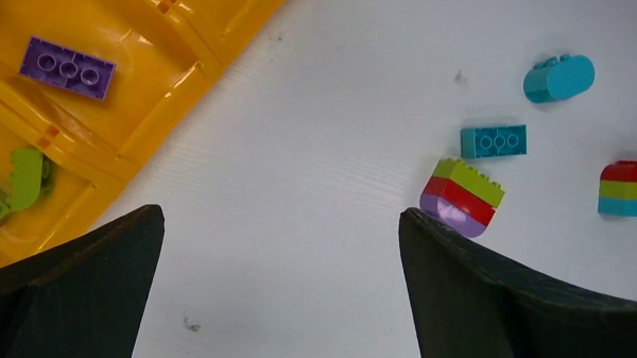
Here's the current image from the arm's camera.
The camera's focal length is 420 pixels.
Q: A cursor meant for the purple lego at (59,66) was placed on the rounded teal lego at (560,79) by mistake. Which direction, as seen in this photo, corrects it: right or left?
A: left
Q: Suppose I rotate this shot 90° counterclockwise to make it portrait. Will the rounded teal lego at (560,79) sit lower or higher in the frame than the purple lego at (59,66)?
A: higher
Q: In a selfie-style mirrored version of this photo, is the lime-green brick at (451,169) on the left side?
A: yes
Q: Rejecting the object shown lower in the frame, which of the purple lego at (59,66) or the lime-green brick at (451,169) would be chosen?
A: the purple lego
